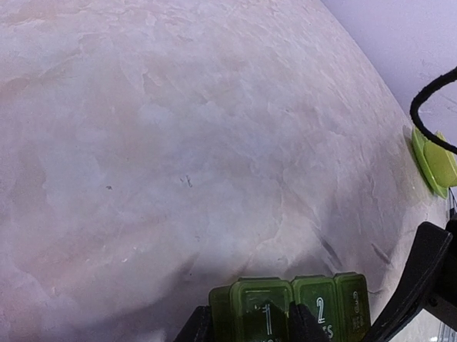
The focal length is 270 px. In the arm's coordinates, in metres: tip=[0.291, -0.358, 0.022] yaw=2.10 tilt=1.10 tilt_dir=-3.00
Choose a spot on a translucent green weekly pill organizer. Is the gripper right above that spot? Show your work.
Translucent green weekly pill organizer: pixel (323, 304)
Going straight down, the gripper lands at: (250, 315)
Error right in the image: about 0.033 m
Error up in the image: about 0.004 m
Image right, in the arm's axes = (cos(yaw), sin(yaw)) = (cos(2.10), sin(2.10)) = (-0.505, 0.863)
Image up, in the arm's axes = (-sin(yaw), cos(yaw)) = (-0.863, -0.505)
Move = error right * image right + error up * image up = 0.033 * (-0.505, 0.863) + 0.004 * (-0.863, -0.505) = (-0.020, 0.026) m
Target = tip + move = (0.291, -0.358) + (-0.020, 0.026) = (0.271, -0.332) m
Length of the move = sqrt((-0.020)^2 + 0.026^2) = 0.033 m
Lined up (within 0.02 m)? 0.033 >= 0.02, so no
